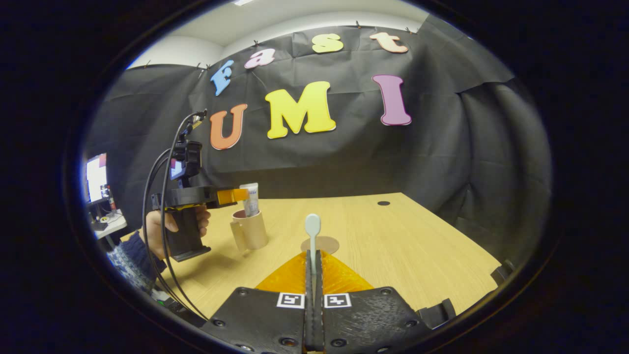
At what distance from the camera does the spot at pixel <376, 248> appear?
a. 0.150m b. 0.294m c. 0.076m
b
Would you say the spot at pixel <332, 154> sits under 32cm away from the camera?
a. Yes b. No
b
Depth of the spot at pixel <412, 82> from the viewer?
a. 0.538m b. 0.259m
a
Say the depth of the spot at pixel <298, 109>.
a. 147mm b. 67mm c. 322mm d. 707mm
d
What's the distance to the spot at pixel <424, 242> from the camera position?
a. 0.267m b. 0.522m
a
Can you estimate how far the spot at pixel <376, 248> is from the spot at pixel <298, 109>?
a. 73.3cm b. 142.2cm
a
